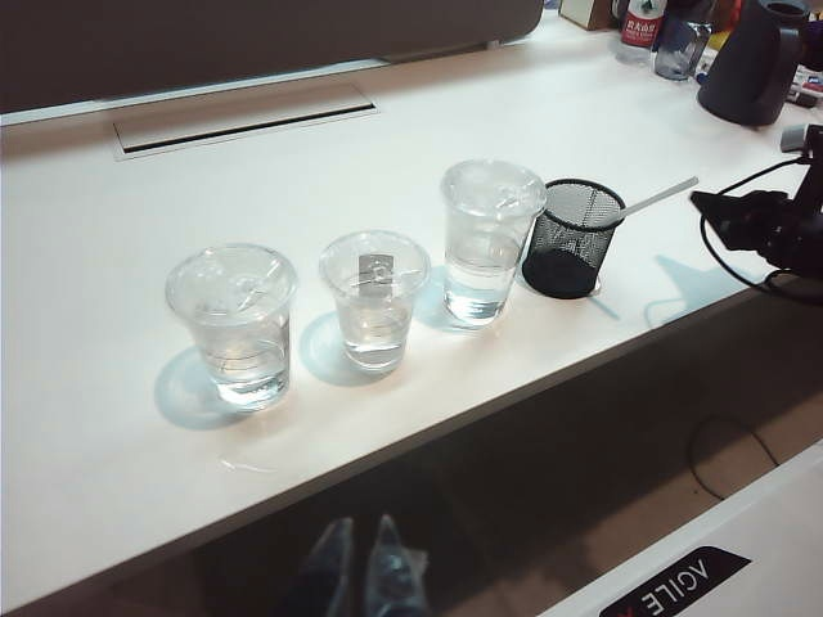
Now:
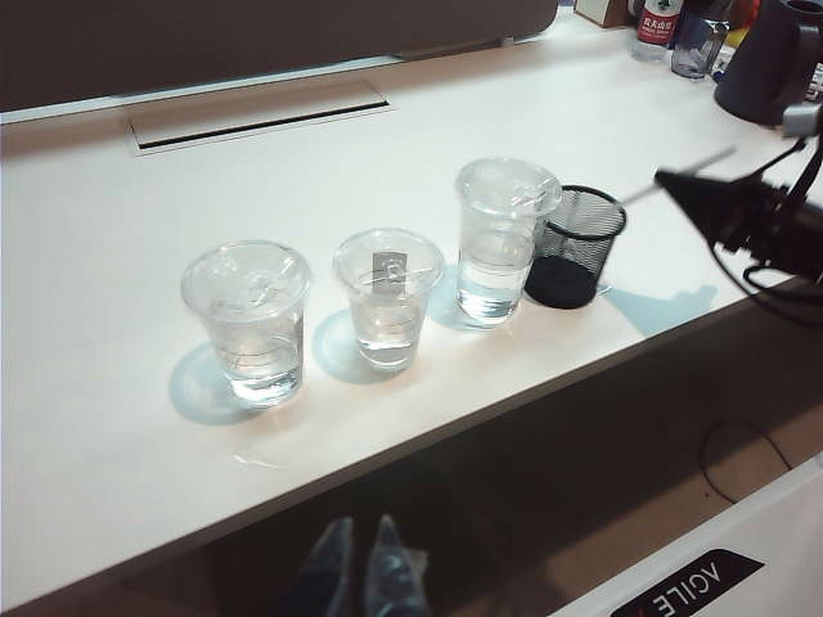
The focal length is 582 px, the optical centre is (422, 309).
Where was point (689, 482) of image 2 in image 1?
[678, 480]
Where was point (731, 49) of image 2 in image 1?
[713, 51]
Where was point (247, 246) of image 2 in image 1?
[232, 249]
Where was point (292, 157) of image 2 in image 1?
[278, 160]
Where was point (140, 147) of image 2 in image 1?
[125, 151]
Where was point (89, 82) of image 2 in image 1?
[72, 86]
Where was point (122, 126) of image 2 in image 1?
[106, 130]
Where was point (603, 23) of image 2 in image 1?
[588, 26]
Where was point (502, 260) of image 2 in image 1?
[488, 261]
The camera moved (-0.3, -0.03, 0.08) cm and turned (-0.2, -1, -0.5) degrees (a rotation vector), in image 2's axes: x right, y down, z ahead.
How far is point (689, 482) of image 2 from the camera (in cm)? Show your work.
Same point in image 1: (678, 480)
Lens distortion: small
Corrected for the turn = (678, 480) rotated by (0.2, 1, 0.5) degrees = (688, 481)
Disparity in x = 688 - 689 = -1 px, too small to triangulate
Depth by eye ≈ 130.7 cm
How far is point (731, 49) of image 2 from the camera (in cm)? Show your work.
Same point in image 1: (713, 51)
Lens distortion: small
Corrected for the turn = (713, 51) rotated by (0.2, 1, 0.5) degrees = (729, 49)
Disparity in x = 729 - 731 = -2 px, too small to triangulate
Depth by eye ≈ 107.7 cm
